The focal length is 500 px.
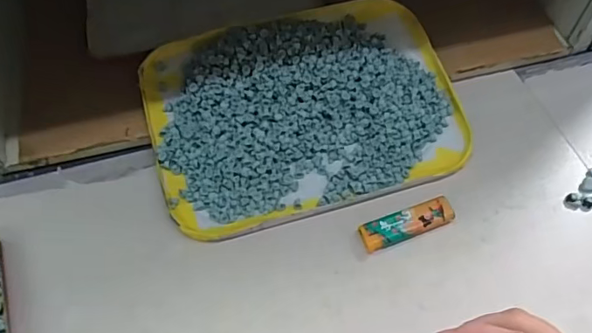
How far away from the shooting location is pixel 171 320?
0.376m

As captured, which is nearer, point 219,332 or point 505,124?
point 219,332

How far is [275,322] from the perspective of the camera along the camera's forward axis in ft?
1.233

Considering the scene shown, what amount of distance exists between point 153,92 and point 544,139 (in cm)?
36.8

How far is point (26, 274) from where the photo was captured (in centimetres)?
39.1

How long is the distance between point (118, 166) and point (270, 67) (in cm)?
16.3

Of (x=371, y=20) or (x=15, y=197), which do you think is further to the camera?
(x=371, y=20)

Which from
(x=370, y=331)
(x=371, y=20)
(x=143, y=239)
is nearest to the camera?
(x=370, y=331)

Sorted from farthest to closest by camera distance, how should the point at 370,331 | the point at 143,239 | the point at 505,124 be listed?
1. the point at 505,124
2. the point at 143,239
3. the point at 370,331

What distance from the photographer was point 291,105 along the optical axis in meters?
0.453

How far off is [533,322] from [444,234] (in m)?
0.143

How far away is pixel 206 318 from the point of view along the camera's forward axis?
37.7 cm

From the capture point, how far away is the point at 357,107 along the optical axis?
0.455 m

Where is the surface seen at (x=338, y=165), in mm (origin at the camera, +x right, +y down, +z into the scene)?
(37, -1, 441)

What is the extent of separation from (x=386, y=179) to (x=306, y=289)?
0.119 m

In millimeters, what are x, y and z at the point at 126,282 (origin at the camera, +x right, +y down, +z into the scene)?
(-130, 89, 390)

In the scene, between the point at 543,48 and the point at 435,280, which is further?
the point at 543,48

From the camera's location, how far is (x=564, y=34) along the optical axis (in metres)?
0.513

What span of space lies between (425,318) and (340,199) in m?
0.116

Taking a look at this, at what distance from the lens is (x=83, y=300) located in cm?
38.2

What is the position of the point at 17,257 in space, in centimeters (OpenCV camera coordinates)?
(-21.6, 7.0, 39.9)

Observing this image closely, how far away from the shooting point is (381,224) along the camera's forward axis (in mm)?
408

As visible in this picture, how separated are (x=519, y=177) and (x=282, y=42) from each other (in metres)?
0.248
